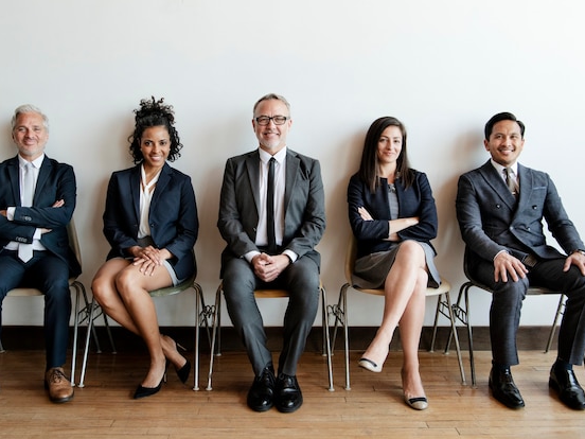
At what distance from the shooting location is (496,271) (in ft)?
8.61

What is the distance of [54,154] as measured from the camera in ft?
9.94

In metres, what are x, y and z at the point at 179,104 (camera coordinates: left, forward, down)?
(0.70, 3.00, -0.71)

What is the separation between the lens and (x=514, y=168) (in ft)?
9.70

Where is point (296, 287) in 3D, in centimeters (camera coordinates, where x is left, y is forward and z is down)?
(-2, 254, 36)

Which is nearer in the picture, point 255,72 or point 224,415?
point 224,415

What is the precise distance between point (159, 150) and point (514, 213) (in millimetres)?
2098

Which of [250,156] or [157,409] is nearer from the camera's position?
[157,409]

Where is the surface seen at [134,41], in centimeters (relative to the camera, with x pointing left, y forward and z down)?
(97, 295, -109)

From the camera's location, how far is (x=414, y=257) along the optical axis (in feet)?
8.42

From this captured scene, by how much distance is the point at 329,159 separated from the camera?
10.1 ft

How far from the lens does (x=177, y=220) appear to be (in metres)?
2.86

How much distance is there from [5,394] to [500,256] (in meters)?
2.74

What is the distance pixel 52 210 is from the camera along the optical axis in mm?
2757

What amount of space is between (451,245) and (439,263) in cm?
14

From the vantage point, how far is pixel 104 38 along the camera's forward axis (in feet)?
9.67

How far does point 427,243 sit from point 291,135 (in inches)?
41.4

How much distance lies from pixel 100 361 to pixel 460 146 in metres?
2.62

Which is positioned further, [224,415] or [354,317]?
[354,317]

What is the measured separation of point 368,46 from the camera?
2.99 meters

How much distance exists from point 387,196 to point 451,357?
111 centimetres
